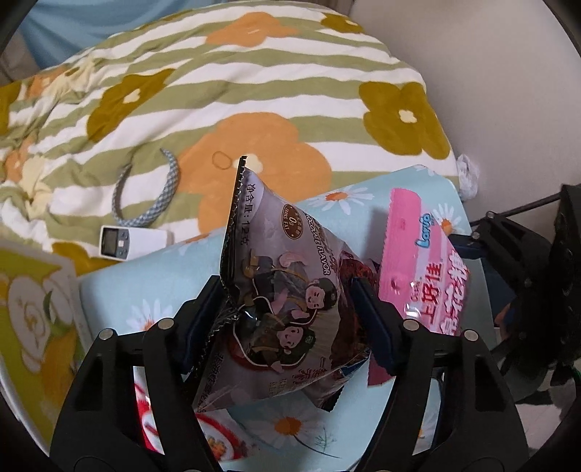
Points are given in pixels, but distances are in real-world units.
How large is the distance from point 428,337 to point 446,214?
18.8 centimetres

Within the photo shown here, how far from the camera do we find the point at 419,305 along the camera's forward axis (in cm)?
10.4

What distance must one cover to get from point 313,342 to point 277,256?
3.7 centimetres

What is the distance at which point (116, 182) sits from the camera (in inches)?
13.01

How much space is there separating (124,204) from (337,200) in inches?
14.58

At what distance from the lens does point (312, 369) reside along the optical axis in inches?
2.98

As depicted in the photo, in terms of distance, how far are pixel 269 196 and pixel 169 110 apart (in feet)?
1.383

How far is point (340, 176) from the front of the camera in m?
0.397

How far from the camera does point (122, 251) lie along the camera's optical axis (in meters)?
0.279

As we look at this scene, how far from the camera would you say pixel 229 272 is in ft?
0.265

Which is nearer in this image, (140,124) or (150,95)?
(140,124)

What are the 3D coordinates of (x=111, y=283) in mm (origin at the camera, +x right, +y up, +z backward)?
(-146, -49, -135)

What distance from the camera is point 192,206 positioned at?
12.63 inches

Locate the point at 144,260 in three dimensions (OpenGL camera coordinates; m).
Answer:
(-0.117, -0.030, -0.151)

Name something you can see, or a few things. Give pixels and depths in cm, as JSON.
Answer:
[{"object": "grey chocolate-flavour bag", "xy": [280, 290], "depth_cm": 7.9}]

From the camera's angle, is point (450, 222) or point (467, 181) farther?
point (467, 181)

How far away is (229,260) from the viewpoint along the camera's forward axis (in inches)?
3.20
